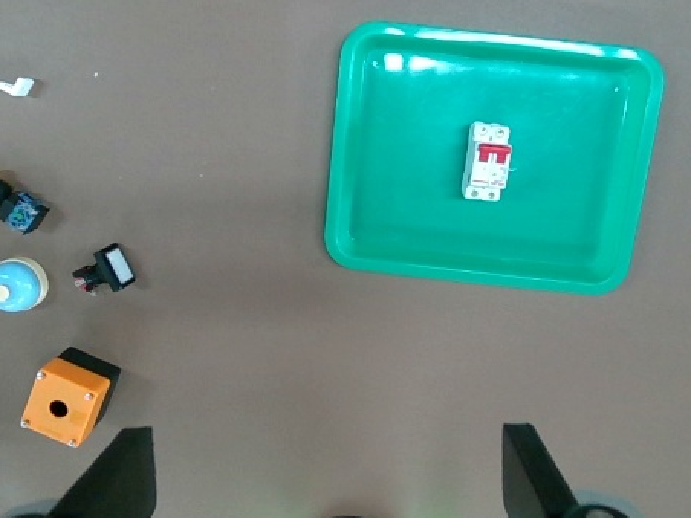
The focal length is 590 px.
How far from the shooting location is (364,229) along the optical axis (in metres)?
0.671

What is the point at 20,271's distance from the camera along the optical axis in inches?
27.25

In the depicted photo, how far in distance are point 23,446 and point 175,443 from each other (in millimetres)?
199

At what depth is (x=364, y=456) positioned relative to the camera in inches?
29.33

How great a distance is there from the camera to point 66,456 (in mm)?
782

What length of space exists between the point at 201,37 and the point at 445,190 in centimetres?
31.4

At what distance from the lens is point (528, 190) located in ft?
2.109

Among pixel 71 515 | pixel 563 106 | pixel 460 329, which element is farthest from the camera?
pixel 460 329

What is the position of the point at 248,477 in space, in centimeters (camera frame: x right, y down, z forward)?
(-12.2, 27.4, 76.7)

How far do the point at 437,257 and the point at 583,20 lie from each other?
0.294 meters

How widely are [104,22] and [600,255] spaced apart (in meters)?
0.601

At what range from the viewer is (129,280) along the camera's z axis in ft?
2.274

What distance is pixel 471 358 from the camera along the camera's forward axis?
700 millimetres

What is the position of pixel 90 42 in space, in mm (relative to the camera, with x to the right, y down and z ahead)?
(-279, -238, 640)

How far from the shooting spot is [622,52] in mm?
573

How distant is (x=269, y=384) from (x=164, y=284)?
173mm

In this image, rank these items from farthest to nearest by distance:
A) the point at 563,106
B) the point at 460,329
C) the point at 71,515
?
the point at 460,329
the point at 563,106
the point at 71,515

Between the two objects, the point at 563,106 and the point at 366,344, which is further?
the point at 366,344

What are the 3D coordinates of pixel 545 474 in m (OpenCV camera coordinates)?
(0.041, 0.044, 0.123)

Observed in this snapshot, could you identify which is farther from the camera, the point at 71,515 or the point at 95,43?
the point at 95,43

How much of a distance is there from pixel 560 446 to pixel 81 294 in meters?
0.605

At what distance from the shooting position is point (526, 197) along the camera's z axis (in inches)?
25.41

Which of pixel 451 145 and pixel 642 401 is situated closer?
pixel 451 145
